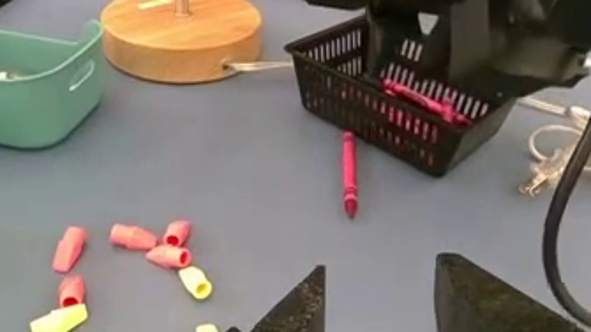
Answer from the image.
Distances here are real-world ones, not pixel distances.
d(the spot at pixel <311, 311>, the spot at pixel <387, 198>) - 30 cm
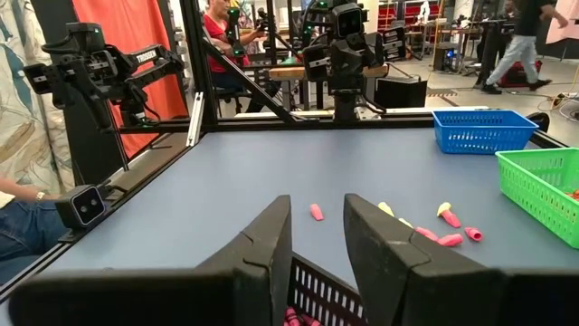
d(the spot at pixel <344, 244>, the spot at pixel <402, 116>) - 52 cm
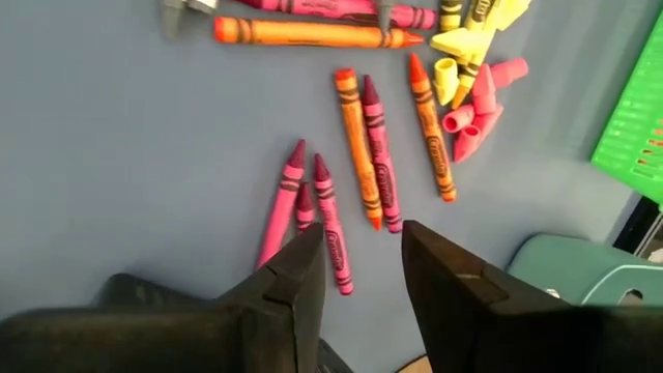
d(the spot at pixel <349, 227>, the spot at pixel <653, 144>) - 21 cm
